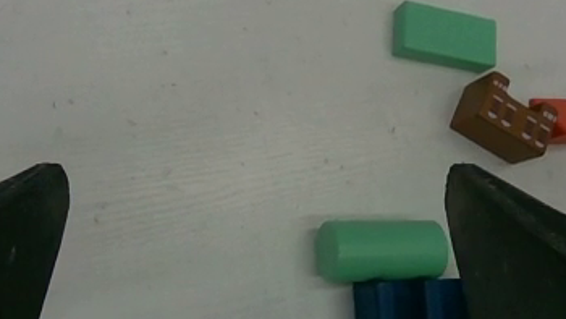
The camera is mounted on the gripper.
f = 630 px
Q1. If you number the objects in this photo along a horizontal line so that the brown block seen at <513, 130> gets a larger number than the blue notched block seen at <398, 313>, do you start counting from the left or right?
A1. Left.

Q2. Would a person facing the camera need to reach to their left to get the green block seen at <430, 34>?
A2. Yes.

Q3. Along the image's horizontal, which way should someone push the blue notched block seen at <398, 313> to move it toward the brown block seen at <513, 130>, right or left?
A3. Right.

